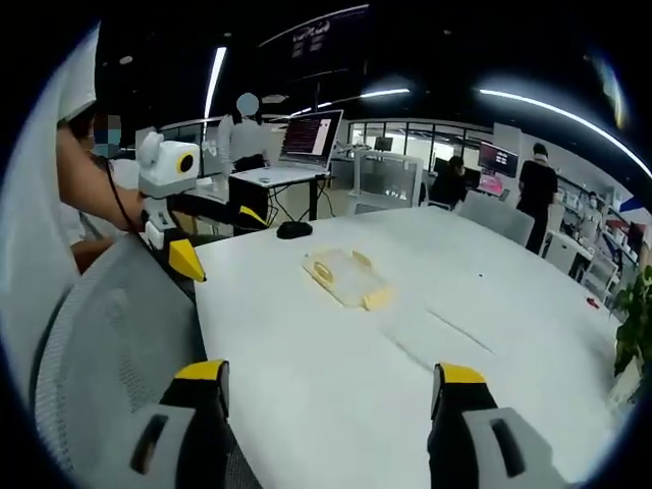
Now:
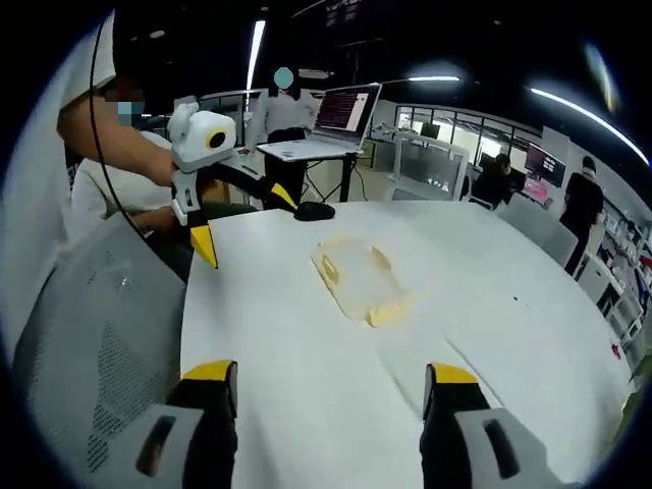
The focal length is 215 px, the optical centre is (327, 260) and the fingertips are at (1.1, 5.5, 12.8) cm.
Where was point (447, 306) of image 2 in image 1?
[424, 288]
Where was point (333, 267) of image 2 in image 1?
[327, 269]
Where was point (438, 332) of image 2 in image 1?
[421, 307]
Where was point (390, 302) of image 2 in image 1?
[376, 290]
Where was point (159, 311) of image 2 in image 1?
[171, 329]
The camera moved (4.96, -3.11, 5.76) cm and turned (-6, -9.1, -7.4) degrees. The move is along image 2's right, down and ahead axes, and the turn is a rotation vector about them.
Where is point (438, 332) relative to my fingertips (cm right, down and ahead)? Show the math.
Match in image 1: (421, 307)
Lens distortion: too large to triangulate
Depth ≈ 26.4 cm
Right of the camera ≈ 15.8 cm
Down from the camera ≈ 10.3 cm
From the fingertips = (right, down, depth) - fingertips = (15.8, 10.3, 26.4) - (1.1, 5.5, 12.8) = (14.7, 4.8, 13.6) cm
Between the fingers? no
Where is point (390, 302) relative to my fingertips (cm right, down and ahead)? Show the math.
Match in image 1: (376, 290)
Lens distortion: small
Corrected for the turn = (376, 290) rotated by (6, 9.1, 7.4) degrees = (410, 277)
Parallax in y = 277 - 302 = -25 px
Pixels from centre = 277 - 260 = 17 px
Depth = (focal length * move down - pixels from centre * move ahead) / parallax = (215 * (-3.11) - 17 * 5.76) / (-25) = (-668.65 - 97.92) / (-25) = -766.57 / (-25) = 30.7 cm
Right of the camera ≈ 9.3 cm
Down from the camera ≈ 6.4 cm
From the fingertips = (right, down, depth) - fingertips = (9.3, 6.4, 30.7) - (1.1, 5.5, 12.8) = (8.2, 0.9, 17.9) cm
Between the fingers? no
